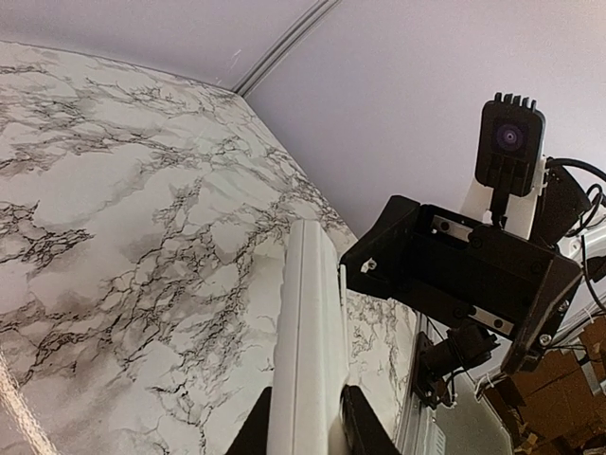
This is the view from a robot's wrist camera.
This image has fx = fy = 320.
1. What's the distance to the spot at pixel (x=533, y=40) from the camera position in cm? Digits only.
52.2
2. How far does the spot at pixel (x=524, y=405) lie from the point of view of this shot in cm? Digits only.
171.3
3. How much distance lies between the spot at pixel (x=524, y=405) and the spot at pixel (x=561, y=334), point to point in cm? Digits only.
172.3
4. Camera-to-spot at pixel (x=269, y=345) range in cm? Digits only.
30.9
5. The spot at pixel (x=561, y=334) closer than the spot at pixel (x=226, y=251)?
No
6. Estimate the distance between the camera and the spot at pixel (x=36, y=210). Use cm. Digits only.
19.2
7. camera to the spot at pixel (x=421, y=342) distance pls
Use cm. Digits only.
59.9
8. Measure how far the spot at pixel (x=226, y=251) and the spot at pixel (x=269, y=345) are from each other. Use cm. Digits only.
11.6
